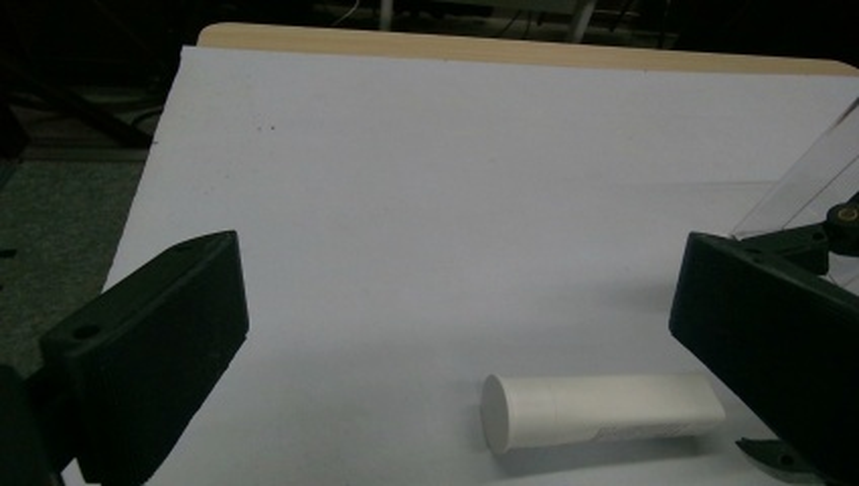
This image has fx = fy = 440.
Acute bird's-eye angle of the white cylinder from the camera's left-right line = 4°
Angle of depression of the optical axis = 47°
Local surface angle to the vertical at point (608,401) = 80°
